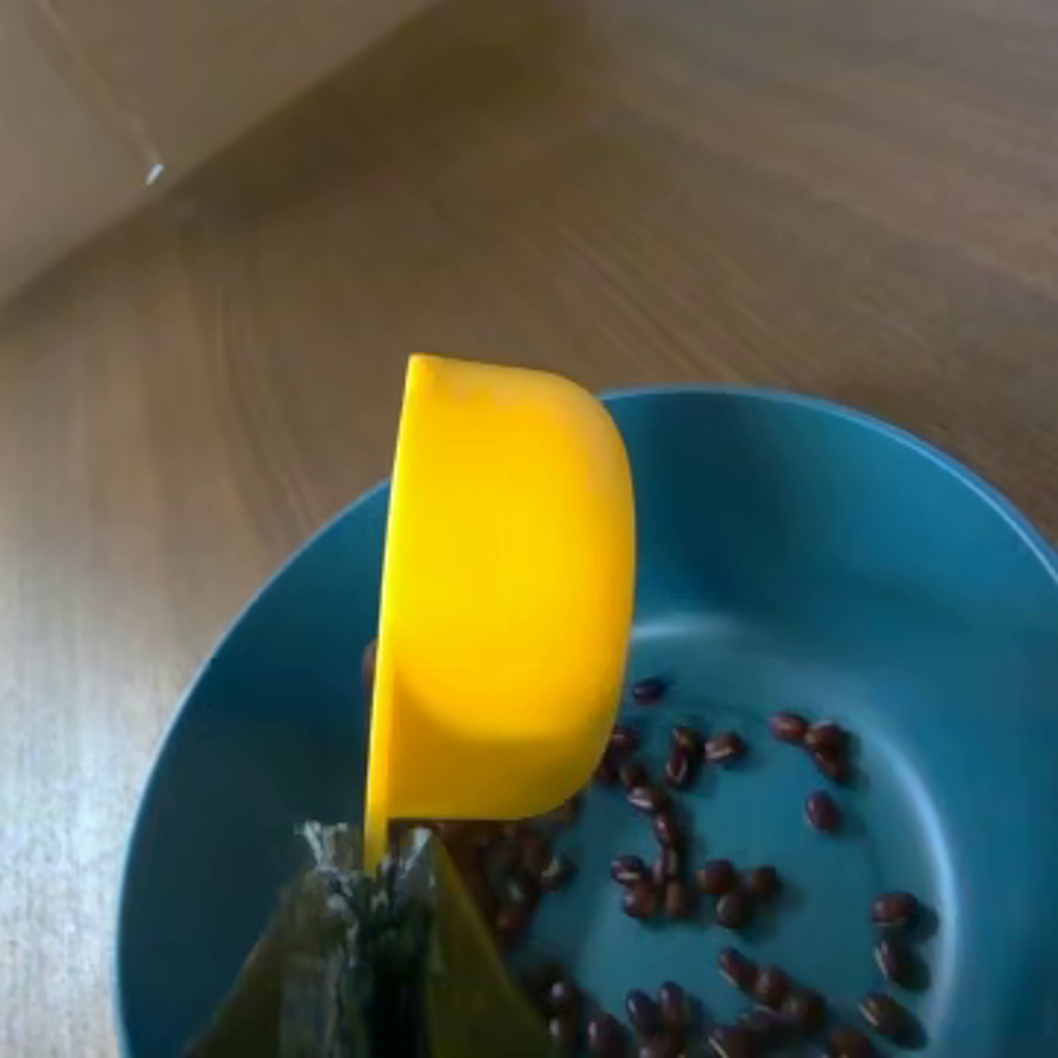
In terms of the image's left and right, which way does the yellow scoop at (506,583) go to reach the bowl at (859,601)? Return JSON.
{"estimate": "right"}
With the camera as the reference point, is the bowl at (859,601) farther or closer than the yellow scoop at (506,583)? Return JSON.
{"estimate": "farther"}
